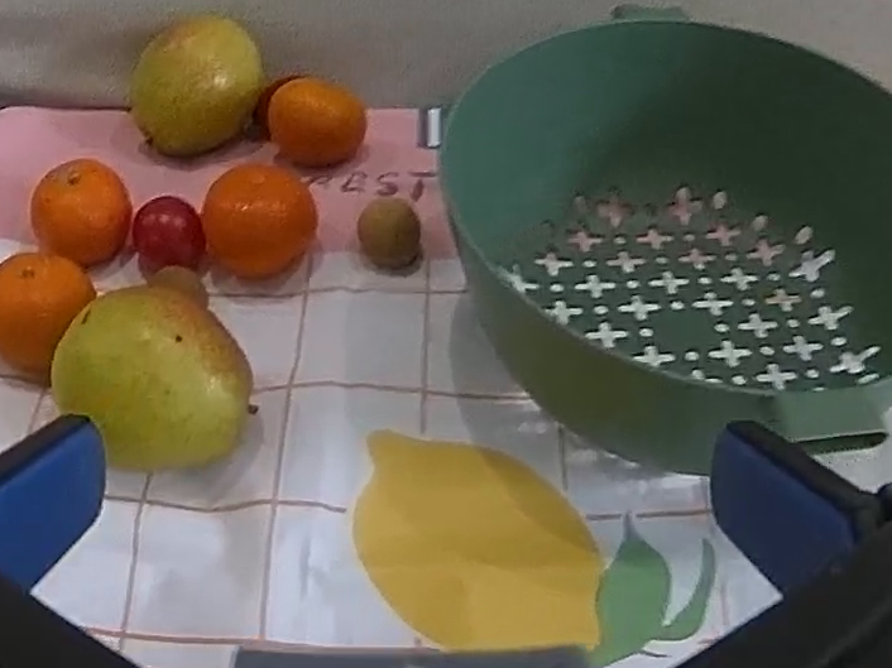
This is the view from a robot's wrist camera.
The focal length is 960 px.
Q: Would the claim 'the green colander sits to the left of the small red fruit seen at (x=168, y=232) from the camera's view' be a mistake?
A: yes
Q: Nudging the green pear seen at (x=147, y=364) so it sits further from the image's vertical centre line means moving it which way, right or left?
A: left
Q: Reading this image like a line of English text, which would you reach first, the green colander or the yellowish fruit seen at (x=196, y=85)?
A: the yellowish fruit
Q: Sliding a ruler held flat across the picture from its top edge downward, which of the yellowish fruit seen at (x=196, y=85) or the green colander does the ruler reach first?
A: the yellowish fruit
Q: The small red fruit seen at (x=168, y=232) lands on which side, left or right, if the image is flipped top-to-bottom?
A: left
Q: If a robot cleared objects in order of distance from the camera, nearest first, would the yellowish fruit seen at (x=196, y=85) be cleared before the green pear?
A: no
